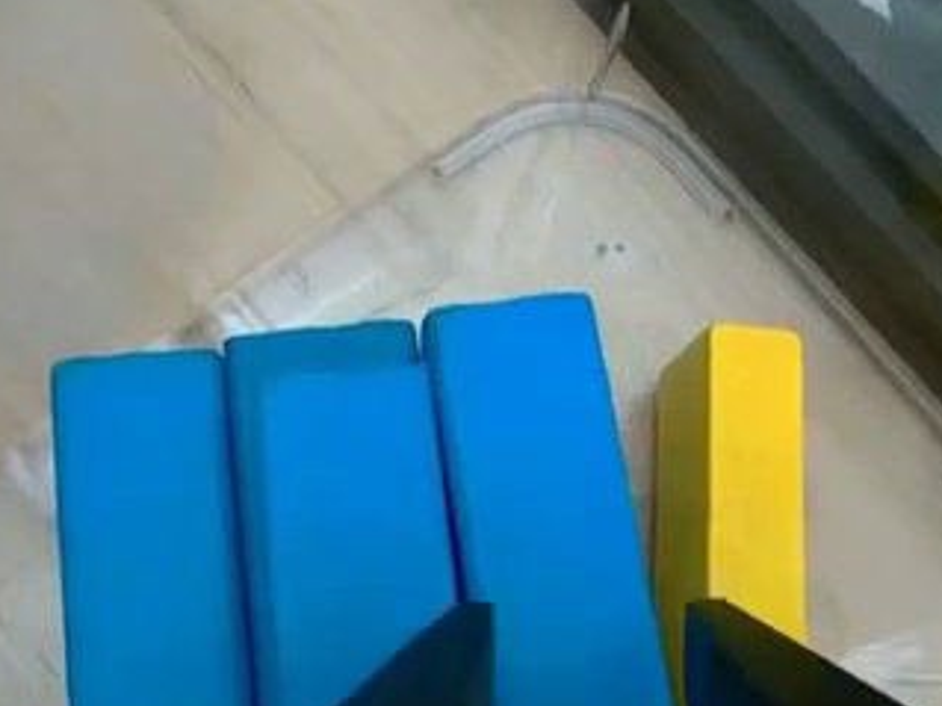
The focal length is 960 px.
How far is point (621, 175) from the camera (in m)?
0.179
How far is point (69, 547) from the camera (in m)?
0.134
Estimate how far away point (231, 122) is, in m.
0.171
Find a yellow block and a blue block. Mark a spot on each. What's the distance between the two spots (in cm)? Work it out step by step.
Yellow block: pixel (727, 503), depth ≈ 14.2 cm
Blue block: pixel (550, 536), depth ≈ 13.0 cm
Gap in the image plane ≈ 2.7 cm
Depth gap = 14.2 - 13.0 = 1.2 cm
Straight-line distance = √(gap in the image plane² + depth gap²) = √(2.7² + 1.2²) = 3.0 cm
